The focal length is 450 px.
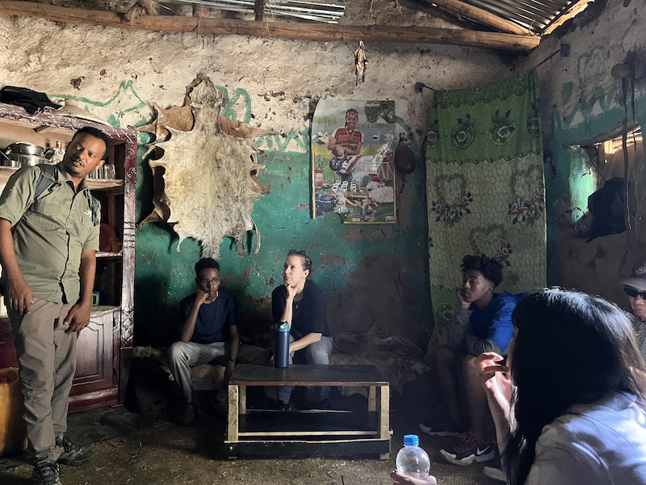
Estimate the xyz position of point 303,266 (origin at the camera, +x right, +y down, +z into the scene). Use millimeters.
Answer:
(-153, 184, 3494)

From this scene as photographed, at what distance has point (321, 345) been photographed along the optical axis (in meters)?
3.37

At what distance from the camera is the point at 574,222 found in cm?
360

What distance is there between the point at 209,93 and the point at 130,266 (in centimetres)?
176

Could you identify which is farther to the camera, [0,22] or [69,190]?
[0,22]

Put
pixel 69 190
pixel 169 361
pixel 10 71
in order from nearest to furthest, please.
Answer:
pixel 69 190 → pixel 169 361 → pixel 10 71

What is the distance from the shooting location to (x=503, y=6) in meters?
4.04

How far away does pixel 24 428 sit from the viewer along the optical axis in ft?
9.12

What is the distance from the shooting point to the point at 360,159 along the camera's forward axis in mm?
4383

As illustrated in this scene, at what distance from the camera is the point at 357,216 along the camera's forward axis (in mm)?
4367

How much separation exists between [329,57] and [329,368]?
9.75 feet

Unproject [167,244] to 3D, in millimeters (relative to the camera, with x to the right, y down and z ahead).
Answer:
(-1440, 19, 4180)

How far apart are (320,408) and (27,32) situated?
13.4ft

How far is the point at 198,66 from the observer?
426 cm

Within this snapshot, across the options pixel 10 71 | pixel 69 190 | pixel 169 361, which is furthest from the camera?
pixel 10 71

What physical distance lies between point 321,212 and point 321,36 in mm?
1608

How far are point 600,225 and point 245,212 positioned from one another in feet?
9.48

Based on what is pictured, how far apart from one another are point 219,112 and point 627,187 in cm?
337

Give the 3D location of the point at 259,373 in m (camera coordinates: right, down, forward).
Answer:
(-0.40, 0.83, 2.84)

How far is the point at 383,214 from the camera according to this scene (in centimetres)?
438

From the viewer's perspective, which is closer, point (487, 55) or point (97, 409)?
point (97, 409)

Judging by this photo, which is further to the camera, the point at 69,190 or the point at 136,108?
the point at 136,108

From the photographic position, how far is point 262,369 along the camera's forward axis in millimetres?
2947
